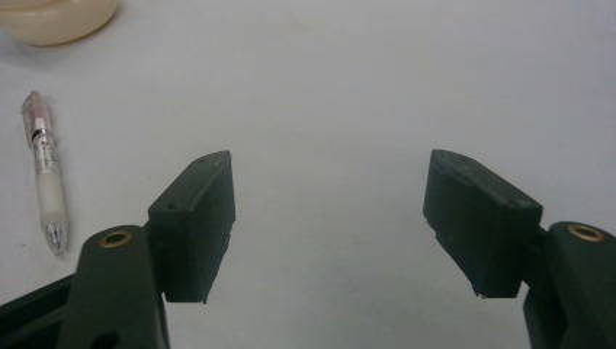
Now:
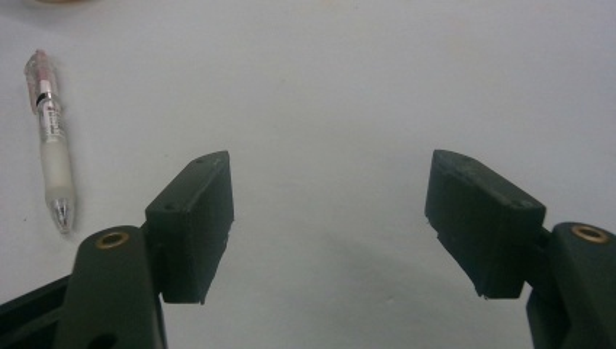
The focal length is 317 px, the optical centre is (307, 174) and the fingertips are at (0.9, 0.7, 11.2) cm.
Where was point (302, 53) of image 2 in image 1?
[278, 71]
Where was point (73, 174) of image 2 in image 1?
[66, 201]
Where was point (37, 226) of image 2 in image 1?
[34, 249]
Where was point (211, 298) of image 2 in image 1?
[212, 301]
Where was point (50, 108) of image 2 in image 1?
[44, 142]
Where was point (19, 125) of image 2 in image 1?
[17, 160]
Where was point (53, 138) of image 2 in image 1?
[46, 170]
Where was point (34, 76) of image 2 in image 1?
[29, 115]
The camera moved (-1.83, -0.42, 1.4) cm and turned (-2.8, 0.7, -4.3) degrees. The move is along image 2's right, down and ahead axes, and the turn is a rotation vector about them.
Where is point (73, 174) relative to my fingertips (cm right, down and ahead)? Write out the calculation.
In image 1: (66, 201)
Lens distortion: small
Without the rotation = (66, 201) rotated by (2.8, -0.7, 4.3) degrees = (59, 167)
Disparity in x = 59 - 73 = -14 px
Pixels from centre = 59 - 307 = -248 px
Depth = (focal length * move right - pixels from centre * move ahead) / disparity = (317 * (-1.83) - (-248) * 1.4) / (-14) = (-580.11 - (-347.2)) / (-14) = -232.91 / (-14) = 16.6 cm
Right of the camera = (x - centre x) * depth / focal length = (73 - 307) * 16.6 / 317 = -12.3 cm
Down from the camera = (y - centre y) * depth / focal length = (174 - 174) * 16.6 / 317 = 0.0 cm
Offset = (right, down, depth) - fingertips = (-12.3, 0.0, 16.6) - (0.9, 0.7, 11.2) = (-13.2, -0.7, 5.4) cm
Would closing now pinch that exact spot? no
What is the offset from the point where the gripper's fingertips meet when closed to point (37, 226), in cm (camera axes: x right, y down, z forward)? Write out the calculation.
In image 1: (34, 249)
Lens distortion: small
Without the rotation = (34, 249) rotated by (2.8, -0.7, 4.3) degrees = (25, 213)
Disparity in y = 213 - 226 = -13 px
Pixels from centre = 213 - 174 = 39 px
Depth = (focal length * move down - pixels from centre * move ahead) / disparity = (317 * (-0.42) - 39 * 1.4) / (-13) = (-133.14 - 54.6) / (-13) = -187.74 / (-13) = 14.4 cm
Right of the camera: about -12.4 cm
Down from the camera: about 2.4 cm
Offset = (right, down, depth) - fingertips = (-12.4, 2.4, 14.4) - (0.9, 0.7, 11.2) = (-13.3, 1.7, 3.2) cm
Would closing now pinch that exact spot? no
